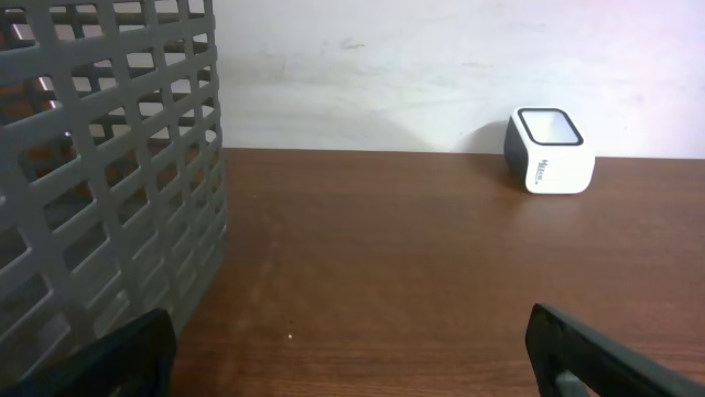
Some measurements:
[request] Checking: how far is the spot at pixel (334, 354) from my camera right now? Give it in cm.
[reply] approximately 28.4 cm
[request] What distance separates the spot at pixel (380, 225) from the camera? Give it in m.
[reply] approximately 0.438 m
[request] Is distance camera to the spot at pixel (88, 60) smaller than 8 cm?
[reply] no
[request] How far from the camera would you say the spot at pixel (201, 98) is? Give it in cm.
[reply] approximately 25.9 cm
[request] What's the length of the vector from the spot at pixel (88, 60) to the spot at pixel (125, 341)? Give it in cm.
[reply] approximately 13.5 cm
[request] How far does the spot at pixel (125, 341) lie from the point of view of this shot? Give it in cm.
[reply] approximately 7.8 cm
